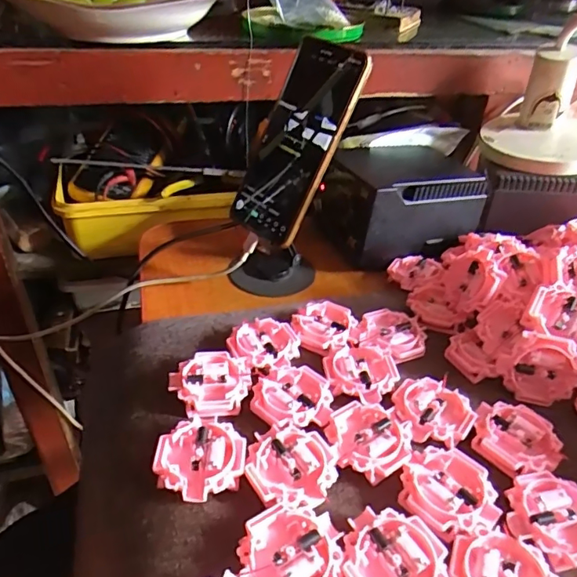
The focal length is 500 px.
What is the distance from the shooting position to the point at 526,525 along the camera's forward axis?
278 millimetres

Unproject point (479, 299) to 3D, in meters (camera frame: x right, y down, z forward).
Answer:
(0.153, 0.009, 0.406)

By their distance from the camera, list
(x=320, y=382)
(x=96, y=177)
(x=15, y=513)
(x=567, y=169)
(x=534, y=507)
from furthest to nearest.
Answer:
(x=15, y=513), (x=96, y=177), (x=567, y=169), (x=320, y=382), (x=534, y=507)

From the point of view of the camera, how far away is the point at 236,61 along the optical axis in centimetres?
50.1

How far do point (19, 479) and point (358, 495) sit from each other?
82.8cm

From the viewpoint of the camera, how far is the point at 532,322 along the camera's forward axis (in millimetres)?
371

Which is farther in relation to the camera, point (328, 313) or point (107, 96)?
point (107, 96)

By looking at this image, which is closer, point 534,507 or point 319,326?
point 534,507

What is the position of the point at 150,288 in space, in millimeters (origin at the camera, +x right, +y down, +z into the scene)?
(-127, 0, 460)

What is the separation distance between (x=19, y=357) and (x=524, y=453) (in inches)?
21.79

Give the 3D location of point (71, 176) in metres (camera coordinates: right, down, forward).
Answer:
(-0.262, -0.135, 0.607)

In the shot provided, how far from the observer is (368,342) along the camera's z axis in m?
0.39

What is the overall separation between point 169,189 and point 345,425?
39.4 centimetres

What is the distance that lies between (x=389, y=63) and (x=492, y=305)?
0.976 ft

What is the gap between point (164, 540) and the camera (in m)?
0.27

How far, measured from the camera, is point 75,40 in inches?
17.79

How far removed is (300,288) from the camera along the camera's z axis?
47.7 centimetres

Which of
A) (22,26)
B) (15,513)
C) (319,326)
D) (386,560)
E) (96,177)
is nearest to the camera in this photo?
(386,560)

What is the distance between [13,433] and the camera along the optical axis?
89.3 centimetres

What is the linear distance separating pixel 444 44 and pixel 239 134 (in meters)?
0.26

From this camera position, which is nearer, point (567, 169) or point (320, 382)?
point (320, 382)

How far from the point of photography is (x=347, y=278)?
1.625ft

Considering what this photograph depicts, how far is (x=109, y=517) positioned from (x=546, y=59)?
0.59 m
